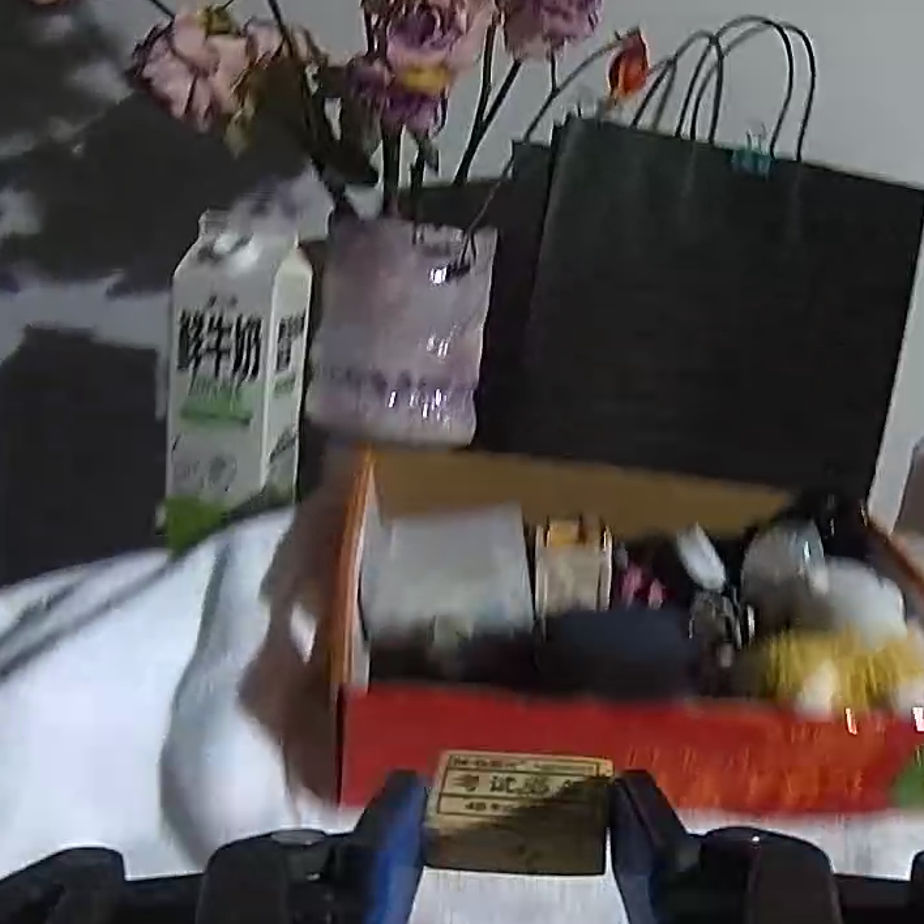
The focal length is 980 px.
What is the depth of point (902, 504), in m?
0.77
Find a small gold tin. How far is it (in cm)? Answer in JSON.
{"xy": [522, 813], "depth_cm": 13.8}
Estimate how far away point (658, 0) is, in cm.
63.8
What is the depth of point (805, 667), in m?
0.45
